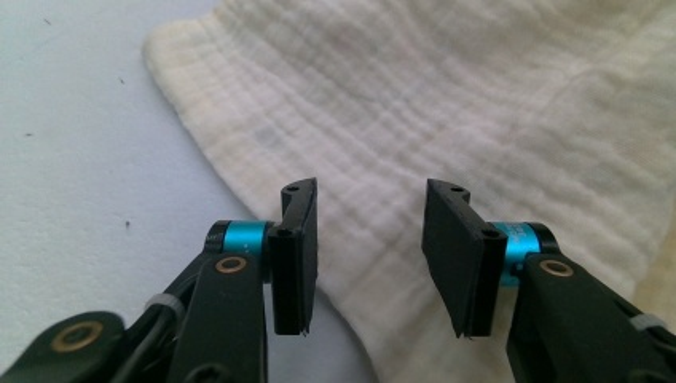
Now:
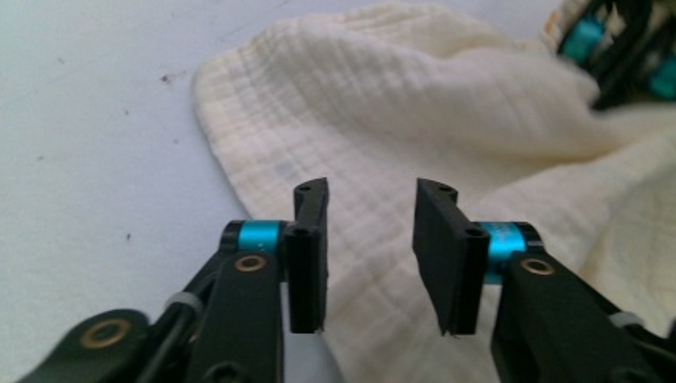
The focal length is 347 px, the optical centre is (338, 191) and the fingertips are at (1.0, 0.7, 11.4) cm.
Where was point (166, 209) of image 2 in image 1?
[168, 193]
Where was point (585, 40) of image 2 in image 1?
out of view
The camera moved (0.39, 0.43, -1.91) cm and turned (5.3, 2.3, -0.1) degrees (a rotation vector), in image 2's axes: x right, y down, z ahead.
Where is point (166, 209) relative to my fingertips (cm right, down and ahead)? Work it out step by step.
Same point in image 1: (168, 193)
Lens distortion: small
Without the rotation = (168, 193) rotated by (-5.3, -2.3, 0.1) degrees = (149, 225)
Parallax in x = 149 − 166 = -17 px
Pixels from centre = 149 − 338 = -189 px
Depth = (focal length × move right − pixels from centre × move ahead) ÷ parallax = (347 × 0.39 − (-189) × (-1.91)) ÷ (-17) = (135.33 − 360.99) ÷ (-17) = -225.66 ÷ (-17) = 13.3 cm
Right of the camera = (x − centre x) × depth ÷ focal length = (166 − 338) × 13.3 ÷ 347 = -6.6 cm
Down from the camera = (y − centre y) × depth ÷ focal length = (209 − 191) × 13.3 ÷ 347 = 0.7 cm
From the fingertips = (right, down, depth) − fingertips = (-6.6, 0.7, 13.3) − (1.0, 0.7, 11.4) = (-7.6, 0.0, 1.9) cm
Between the fingers? no
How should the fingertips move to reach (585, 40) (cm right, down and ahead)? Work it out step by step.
Same point in image 1: out of view, so can't triangulate
Depth by eye ≈ 12.1 cm
Right of the camera = (x − centre x) × depth ÷ focal length = (585 − 338) × 12.1 ÷ 347 = 8.6 cm
Down from the camera = (y − centre y) × depth ÷ focal length = (40 − 191) × 12.1 ÷ 347 = -5.3 cm
From the fingertips = (right, down, depth) − fingertips = (8.6, -5.3, 12.1) − (1.0, 0.7, 11.4) = (7.6, -6.0, 0.7) cm
Between the fingers? no
